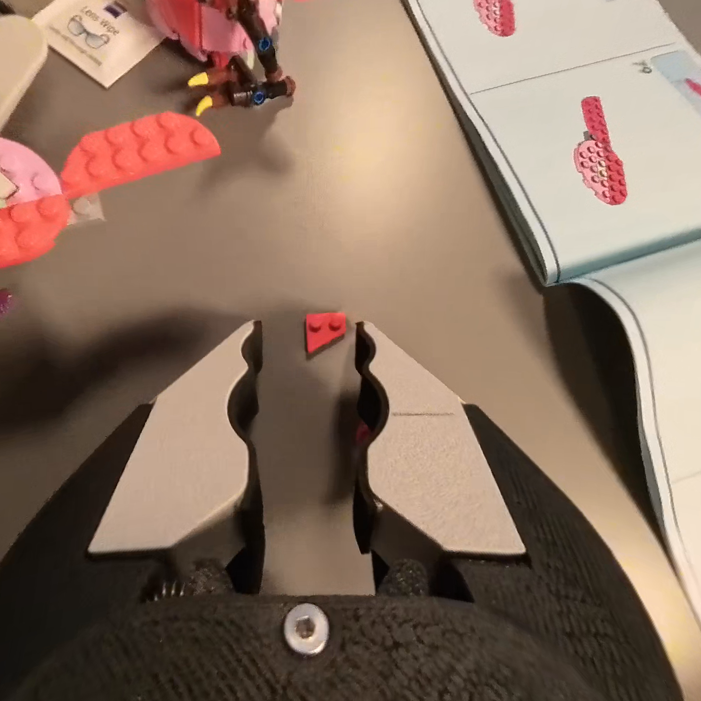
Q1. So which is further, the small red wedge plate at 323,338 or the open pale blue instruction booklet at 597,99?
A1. The open pale blue instruction booklet.

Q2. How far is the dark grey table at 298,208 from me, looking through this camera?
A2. About 6.7 in.

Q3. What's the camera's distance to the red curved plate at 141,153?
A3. About 4.3 in.

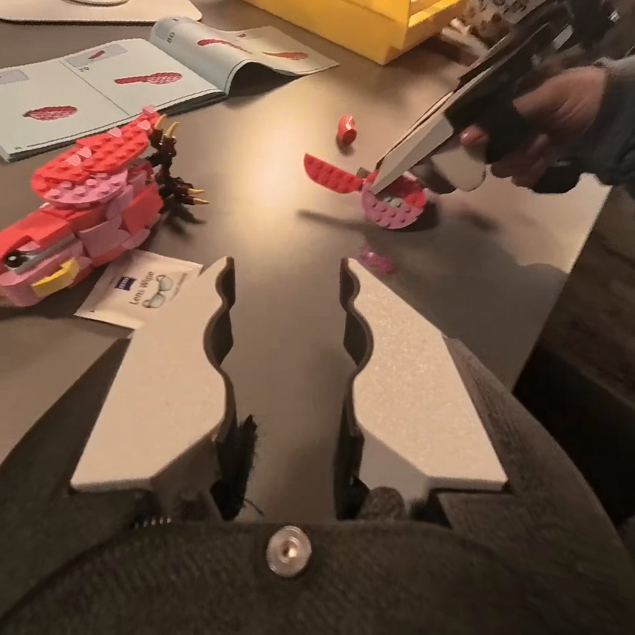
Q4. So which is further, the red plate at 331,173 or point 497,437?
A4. The red plate at 331,173.

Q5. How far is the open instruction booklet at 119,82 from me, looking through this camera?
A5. About 12.1 in.

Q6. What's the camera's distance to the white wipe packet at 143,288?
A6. About 7.9 in.

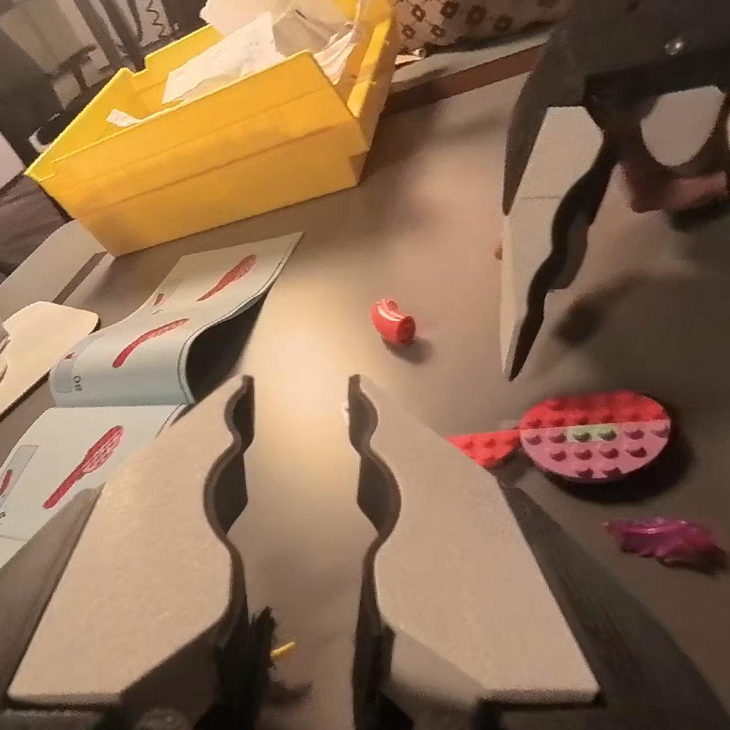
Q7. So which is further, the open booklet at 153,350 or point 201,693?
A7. The open booklet at 153,350.

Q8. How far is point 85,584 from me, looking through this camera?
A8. About 2.7 in.

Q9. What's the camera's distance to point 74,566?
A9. About 2.8 in.

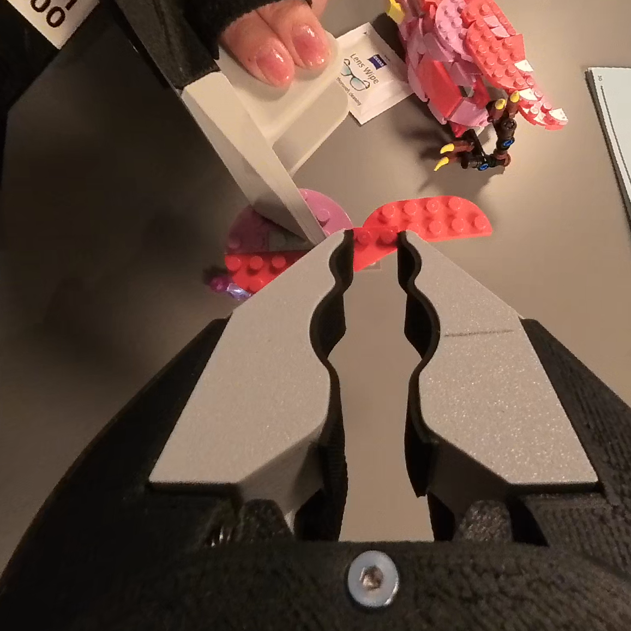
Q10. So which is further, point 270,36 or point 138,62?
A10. Point 138,62.

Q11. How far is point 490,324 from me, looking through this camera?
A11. About 3.6 in.

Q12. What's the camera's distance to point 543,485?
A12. About 2.4 in.

